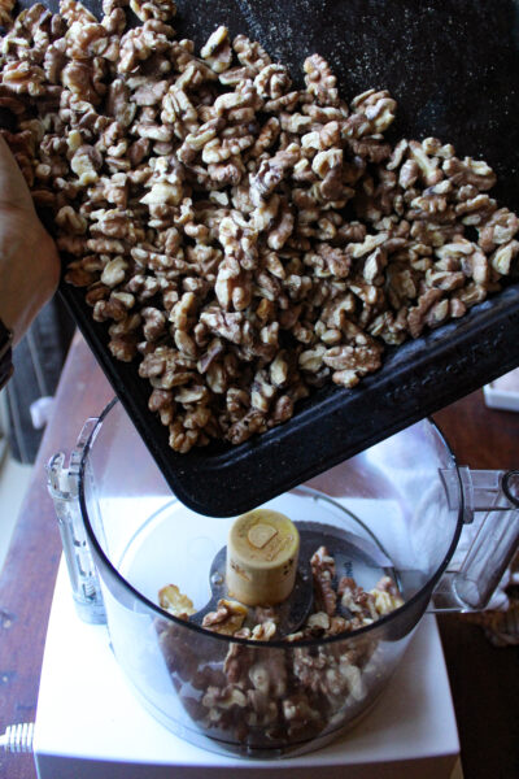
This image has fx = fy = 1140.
[request] please estimate depth for the pile of walnut at pixel (x=280, y=674)
[reply] 600 mm
[request] Report the point-to-point distance between the point at (x=328, y=420) and the pile of walnut at pixel (x=280, y=674).
[reply] 137 mm
[request] How far back from the lens is the point at (x=328, y=420)?
[reply] 586 mm
[request] how far away is the point at (x=223, y=182) from the camera in this shot
[reply] 589 mm
[request] Would the point at (x=414, y=349) be more than 1000 mm from the camera in this shot? Yes or no?
[reply] no
[request] What's the distance from my viewpoint to the point at (x=178, y=22)?
[reply] 615 mm
